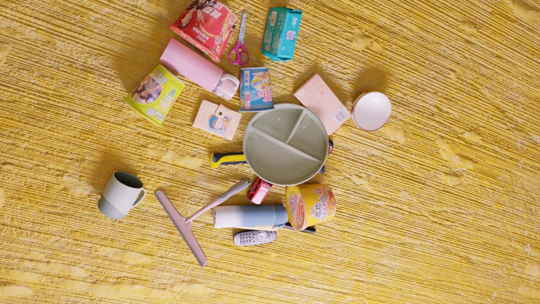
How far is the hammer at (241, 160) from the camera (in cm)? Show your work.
Edges: (209, 160), (324, 165)
Physical size across the line of sight ≈ 32.1 cm
Size in the image = √((324 - 209)² + (165 - 160)²) = 115 px
Focal length ≈ 390 px
Distance = focal length × physical size / size in the image = 390 × 32.1 / 115 = 108.9 cm
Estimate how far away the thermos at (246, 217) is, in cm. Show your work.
Edges: (213, 219), (288, 217)
Physical size across the line of sight ≈ 22.0 cm
Size in the image = √((288 - 213)² + (219 - 217)²) = 75 px
Distance = focal length × physical size / size in the image = 390 × 22.0 / 75 = 114.4 cm
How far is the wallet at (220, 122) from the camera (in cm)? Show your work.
Edges: (197, 112), (237, 127)
Physical size across the line of sight ≈ 11.5 cm
Size in the image = √((237 - 197)² + (127 - 112)²) = 43 px
Distance = focal length × physical size / size in the image = 390 × 11.5 / 43 = 104.3 cm
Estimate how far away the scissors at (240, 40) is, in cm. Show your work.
Edges: (242, 13), (246, 64)
Physical size across the line of sight ≈ 12.9 cm
Size in the image = √((246 - 242)² + (64 - 13)²) = 51 px
Distance = focal length × physical size / size in the image = 390 × 12.9 / 51 = 98.6 cm
